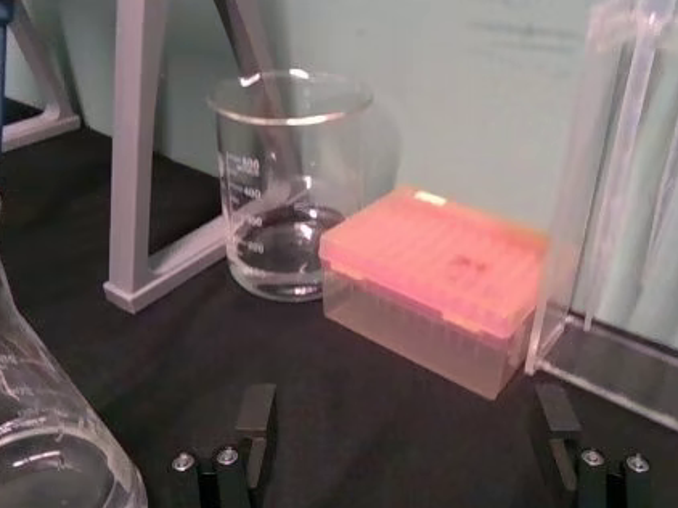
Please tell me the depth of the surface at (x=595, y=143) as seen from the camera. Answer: approximately 30.7 centimeters
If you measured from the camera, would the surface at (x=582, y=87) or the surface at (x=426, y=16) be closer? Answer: the surface at (x=582, y=87)
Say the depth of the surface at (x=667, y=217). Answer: approximately 31.6 centimeters
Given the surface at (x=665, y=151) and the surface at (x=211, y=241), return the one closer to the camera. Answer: the surface at (x=665, y=151)
